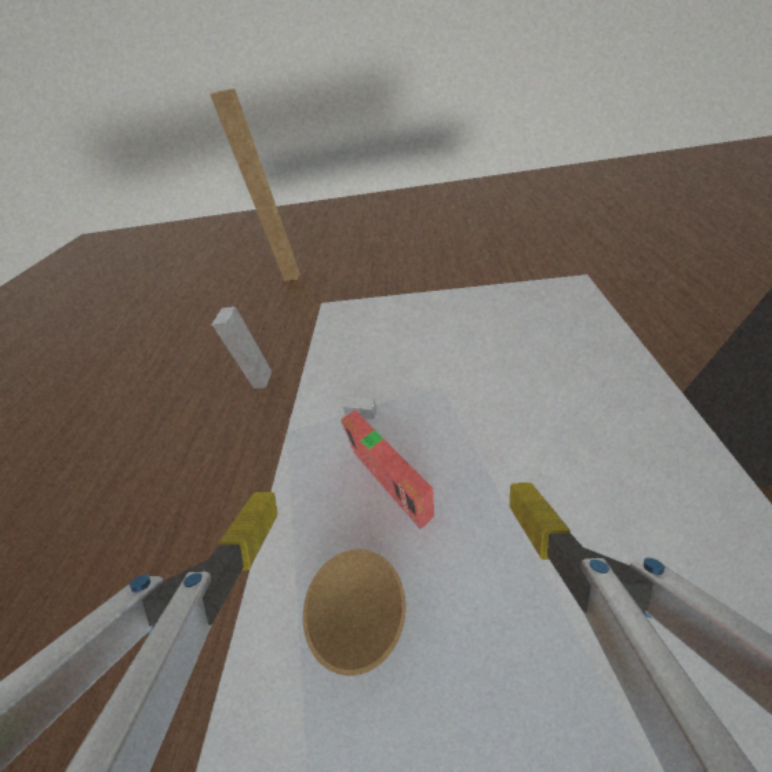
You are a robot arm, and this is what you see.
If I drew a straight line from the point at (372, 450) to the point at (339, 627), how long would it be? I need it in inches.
9 inches

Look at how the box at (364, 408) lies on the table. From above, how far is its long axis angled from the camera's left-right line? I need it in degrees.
13 deg

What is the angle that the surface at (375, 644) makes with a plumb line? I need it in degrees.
40 deg

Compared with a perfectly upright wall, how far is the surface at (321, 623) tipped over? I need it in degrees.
37 deg

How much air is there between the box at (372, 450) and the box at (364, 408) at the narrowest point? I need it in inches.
2 inches

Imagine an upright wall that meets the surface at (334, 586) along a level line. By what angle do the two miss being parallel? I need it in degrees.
41 deg

